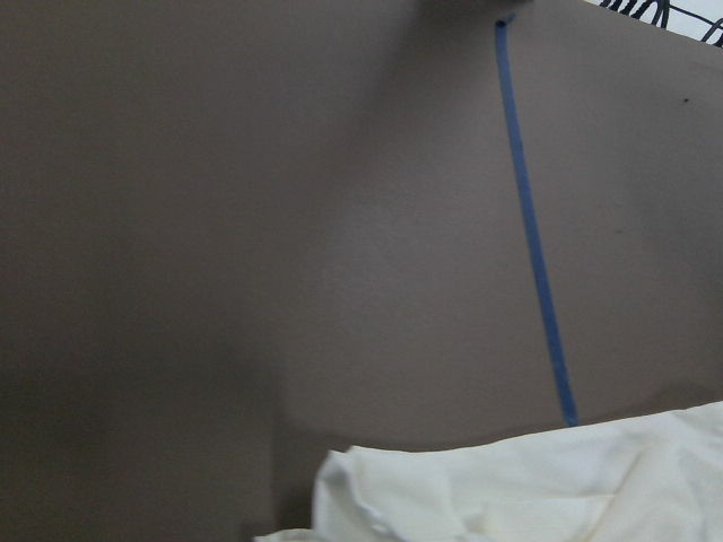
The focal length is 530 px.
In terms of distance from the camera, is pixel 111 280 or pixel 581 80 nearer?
pixel 111 280

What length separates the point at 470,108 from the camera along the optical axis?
0.349m

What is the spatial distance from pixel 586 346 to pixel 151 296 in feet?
0.805

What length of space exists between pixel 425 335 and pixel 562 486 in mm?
105

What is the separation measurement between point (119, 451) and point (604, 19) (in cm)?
47.7

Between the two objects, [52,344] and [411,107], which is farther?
[411,107]

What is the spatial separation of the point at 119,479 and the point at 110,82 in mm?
190

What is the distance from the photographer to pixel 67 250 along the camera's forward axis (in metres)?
0.232

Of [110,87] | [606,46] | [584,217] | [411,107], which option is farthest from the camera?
[606,46]

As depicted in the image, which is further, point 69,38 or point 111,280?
point 69,38

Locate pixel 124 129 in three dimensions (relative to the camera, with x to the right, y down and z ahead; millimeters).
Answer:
(-117, -72, 260)

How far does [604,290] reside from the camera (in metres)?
0.337

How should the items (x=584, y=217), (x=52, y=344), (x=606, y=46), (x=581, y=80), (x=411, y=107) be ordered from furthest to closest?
(x=606, y=46) > (x=581, y=80) > (x=584, y=217) > (x=411, y=107) > (x=52, y=344)

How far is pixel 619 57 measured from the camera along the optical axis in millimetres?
432

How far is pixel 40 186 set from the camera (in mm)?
237

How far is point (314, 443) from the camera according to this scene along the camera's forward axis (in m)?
0.241

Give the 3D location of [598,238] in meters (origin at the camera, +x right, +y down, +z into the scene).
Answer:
(0.157, -0.023, 0.351)

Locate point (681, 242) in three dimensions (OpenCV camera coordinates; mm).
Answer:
(231, -23, 379)

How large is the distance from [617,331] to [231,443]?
0.242 metres

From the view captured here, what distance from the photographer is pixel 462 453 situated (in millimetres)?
259

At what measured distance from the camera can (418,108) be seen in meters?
0.333

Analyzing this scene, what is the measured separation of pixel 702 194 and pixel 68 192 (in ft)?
1.422

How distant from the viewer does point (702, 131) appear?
43.7 centimetres
